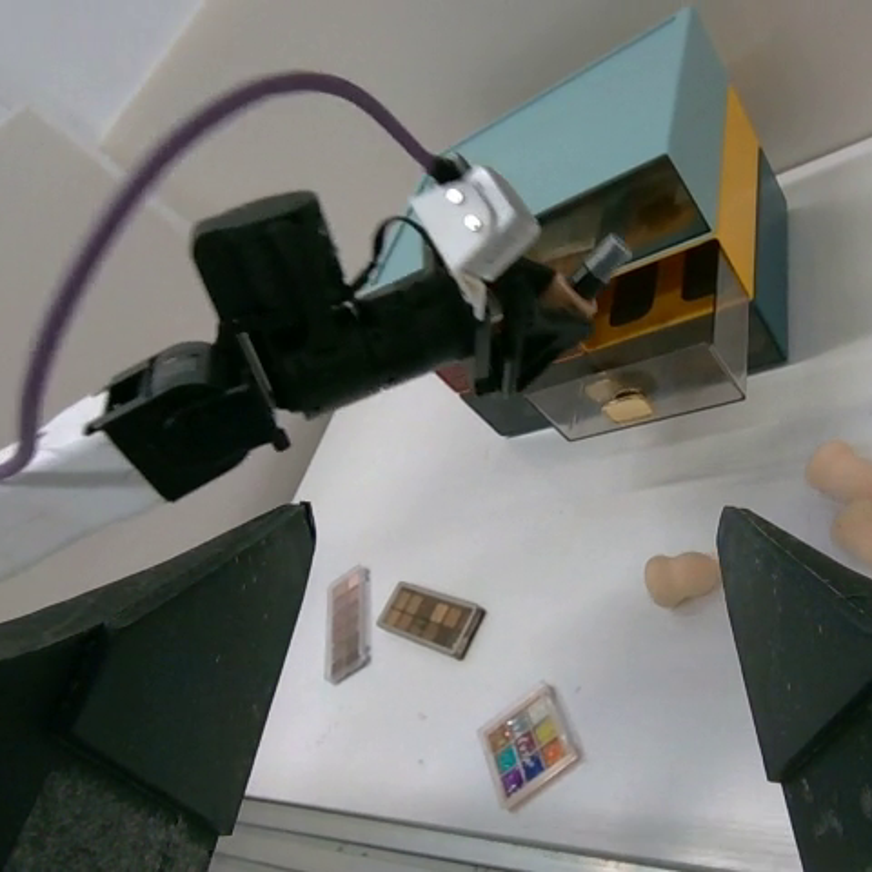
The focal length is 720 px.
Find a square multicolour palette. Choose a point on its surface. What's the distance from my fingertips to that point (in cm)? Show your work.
Where the fingertips would meet: at (511, 522), depth ≈ 14.9 cm
Square multicolour palette: at (529, 745), depth ≈ 55.0 cm
Ahead = object depth - fingertip depth = 55.0 - 14.9 = 40.1 cm
Right of the fingertips ≈ -0.2 cm
Down from the fingertips ≈ 22.5 cm
Straight-line distance = √(ahead² + right² + down²) = √(40.1² + (-0.2)² + 22.5²) = 46.0 cm
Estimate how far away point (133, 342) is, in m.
0.958
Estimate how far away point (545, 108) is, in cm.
68.7
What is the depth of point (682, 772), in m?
0.473
